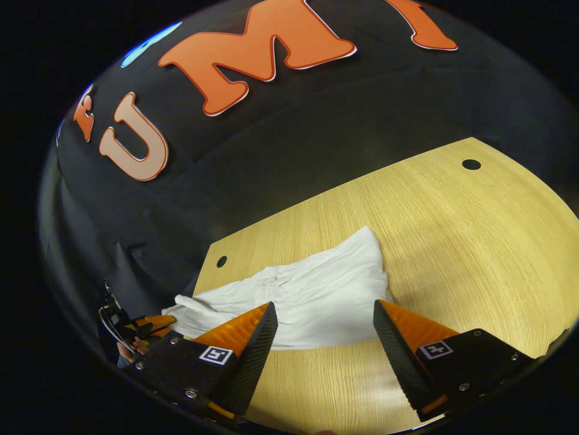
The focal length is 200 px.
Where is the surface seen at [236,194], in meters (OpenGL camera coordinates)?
(-0.165, 0.080, -0.574)

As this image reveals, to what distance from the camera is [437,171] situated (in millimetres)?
368

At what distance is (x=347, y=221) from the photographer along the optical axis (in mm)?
451

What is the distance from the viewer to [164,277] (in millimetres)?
832

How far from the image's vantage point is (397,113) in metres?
0.344

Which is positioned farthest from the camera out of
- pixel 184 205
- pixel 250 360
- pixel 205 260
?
pixel 205 260

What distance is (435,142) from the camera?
15.42 inches

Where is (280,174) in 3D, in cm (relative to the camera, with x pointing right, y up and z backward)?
(-2.8, 13.3, -51.5)

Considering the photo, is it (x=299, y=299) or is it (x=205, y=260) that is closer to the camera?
(x=299, y=299)

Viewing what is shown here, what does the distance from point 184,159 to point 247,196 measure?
234mm

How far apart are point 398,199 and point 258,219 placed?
0.460 metres

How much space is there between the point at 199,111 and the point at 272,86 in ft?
0.585

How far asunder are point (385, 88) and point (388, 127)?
118 millimetres

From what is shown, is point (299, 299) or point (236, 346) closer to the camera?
point (236, 346)

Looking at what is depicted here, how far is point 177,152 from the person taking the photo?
0.434 m

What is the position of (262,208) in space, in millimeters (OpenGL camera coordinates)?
(-88, 34, -625)

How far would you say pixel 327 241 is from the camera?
44.6 centimetres

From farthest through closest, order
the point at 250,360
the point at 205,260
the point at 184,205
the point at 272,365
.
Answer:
the point at 205,260, the point at 184,205, the point at 272,365, the point at 250,360

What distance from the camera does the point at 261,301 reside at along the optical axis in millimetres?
380

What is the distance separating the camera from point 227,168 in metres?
0.493

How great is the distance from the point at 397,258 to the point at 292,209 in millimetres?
391

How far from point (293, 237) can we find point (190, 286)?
2.622ft

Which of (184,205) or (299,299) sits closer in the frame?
(299,299)
